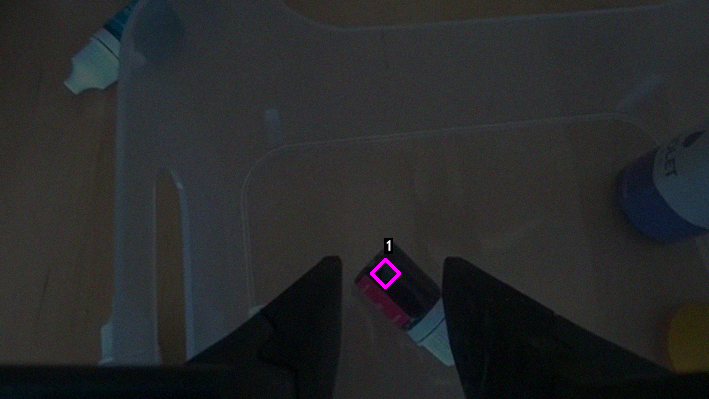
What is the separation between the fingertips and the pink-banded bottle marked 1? 3.3 centimetres
